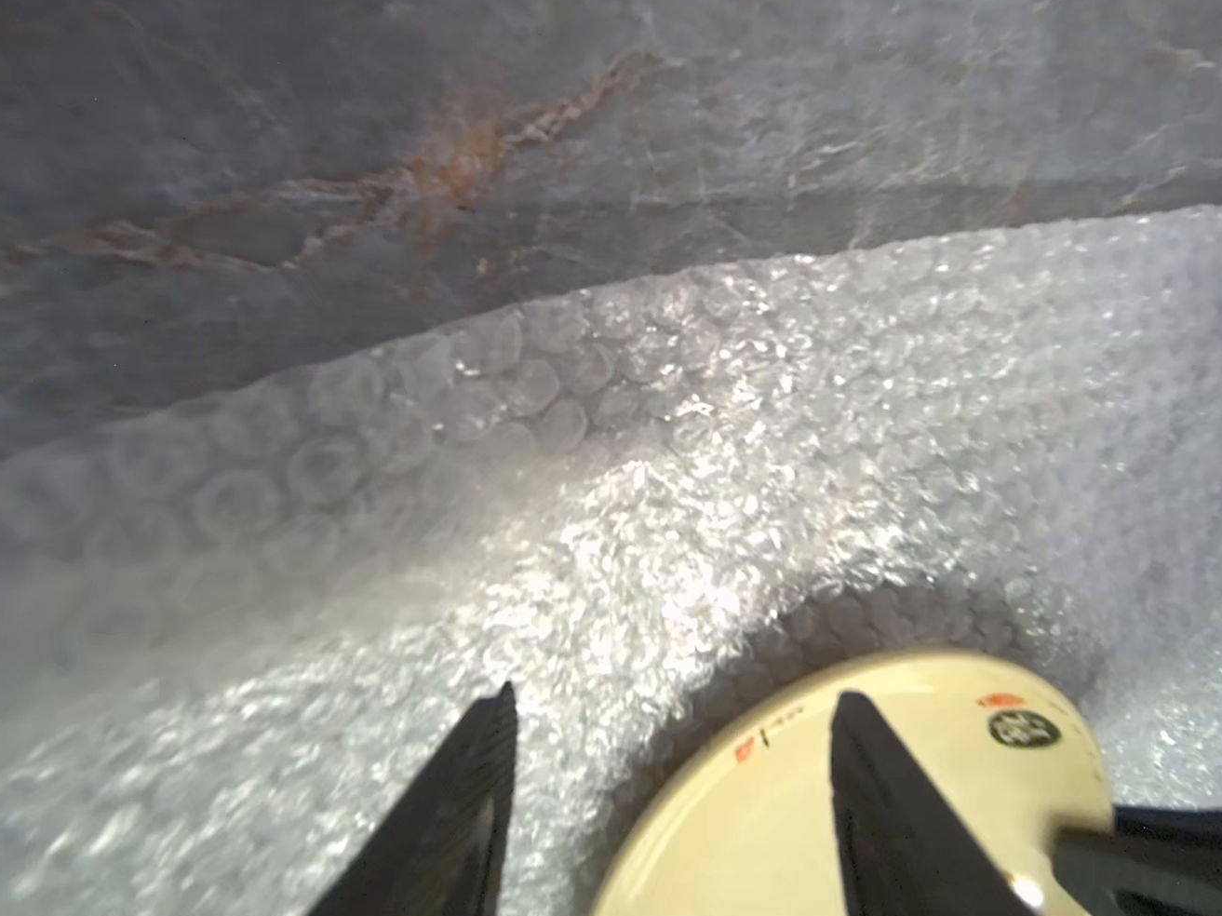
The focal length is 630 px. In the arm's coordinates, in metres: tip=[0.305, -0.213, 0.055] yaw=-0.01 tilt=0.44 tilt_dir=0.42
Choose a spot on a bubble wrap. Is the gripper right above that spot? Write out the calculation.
Bubble wrap: at (119, 667)
Going straight down, the gripper lands at: (568, 570)
Offset right in the picture ≈ -0.079 m
Offset up in the picture ≈ 0.000 m
Picture right, in the arm's axes = (cos(yaw), sin(yaw)) = (cos(-0.01), sin(-0.01)) = (1.000, -0.010)
Picture up, in the arm's axes = (-sin(yaw), cos(yaw)) = (0.010, 1.000)
Move = offset right * picture right + offset up * picture up = -0.079 * (1.000, -0.010) + 0.000 * (0.010, 1.000) = (-0.079, 0.001) m
Goal = tip + move = (0.305, -0.213) + (-0.079, 0.001) = (0.226, -0.212) m
Distance to move = sqrt((-0.079)^2 + 0.001^2) = 0.079 m
Lined up (within 0.02 m)? 0.079 >= 0.02, so no
